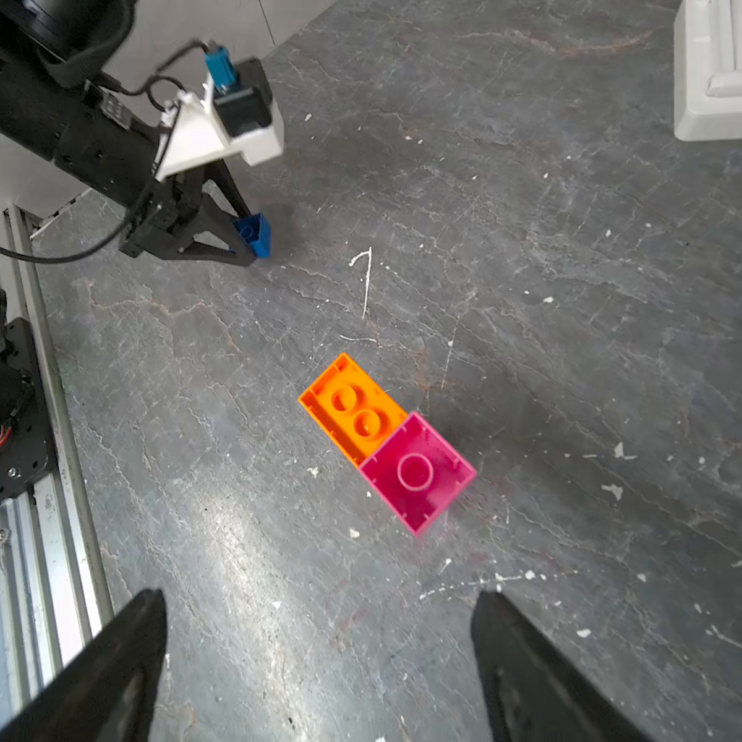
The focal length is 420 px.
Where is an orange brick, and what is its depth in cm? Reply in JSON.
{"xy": [353, 410], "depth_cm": 19.3}
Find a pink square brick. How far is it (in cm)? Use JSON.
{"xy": [415, 470], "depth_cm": 16.0}
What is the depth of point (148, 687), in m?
0.085
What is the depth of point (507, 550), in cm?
26.6
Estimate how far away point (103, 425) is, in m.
0.401
